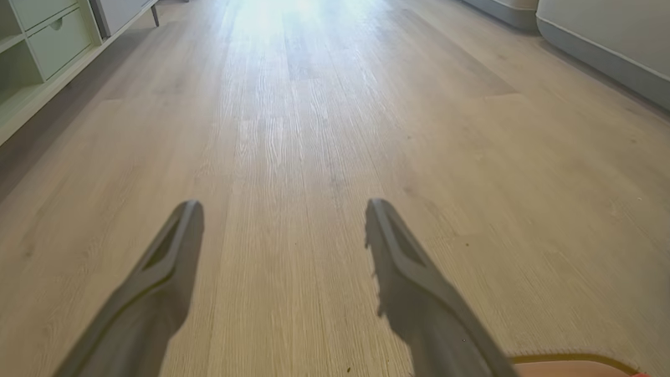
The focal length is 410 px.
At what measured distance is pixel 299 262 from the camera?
0.822 meters

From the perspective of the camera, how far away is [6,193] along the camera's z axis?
1.049 m

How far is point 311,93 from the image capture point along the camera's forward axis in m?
1.476

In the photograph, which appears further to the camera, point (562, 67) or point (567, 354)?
point (562, 67)

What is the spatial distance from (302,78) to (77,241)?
3.338 ft

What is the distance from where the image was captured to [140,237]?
89.3 centimetres

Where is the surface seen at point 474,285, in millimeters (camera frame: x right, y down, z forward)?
(243, 171, 761)

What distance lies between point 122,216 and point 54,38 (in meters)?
0.743

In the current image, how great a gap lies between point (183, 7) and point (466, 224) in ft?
9.175

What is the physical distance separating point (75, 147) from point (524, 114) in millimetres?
1399

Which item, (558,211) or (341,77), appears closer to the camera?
(558,211)

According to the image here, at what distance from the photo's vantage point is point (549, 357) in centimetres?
48.4

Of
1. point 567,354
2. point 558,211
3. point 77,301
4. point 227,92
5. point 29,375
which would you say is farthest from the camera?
point 227,92

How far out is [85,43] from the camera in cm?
143.8

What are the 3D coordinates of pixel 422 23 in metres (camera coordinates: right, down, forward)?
(0.440, -0.838, 2.081)

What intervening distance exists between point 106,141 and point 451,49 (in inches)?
54.75

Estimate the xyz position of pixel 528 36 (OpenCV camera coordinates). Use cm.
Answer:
(84.0, -66.9, 183.0)

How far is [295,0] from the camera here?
2.731 meters

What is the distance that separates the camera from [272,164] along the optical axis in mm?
1109

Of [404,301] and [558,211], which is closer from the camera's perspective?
[404,301]

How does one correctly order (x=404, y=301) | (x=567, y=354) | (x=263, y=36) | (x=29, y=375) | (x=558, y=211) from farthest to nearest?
1. (x=263, y=36)
2. (x=558, y=211)
3. (x=29, y=375)
4. (x=567, y=354)
5. (x=404, y=301)

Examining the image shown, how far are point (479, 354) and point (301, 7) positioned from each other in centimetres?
276.5

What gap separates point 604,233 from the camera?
85.6cm
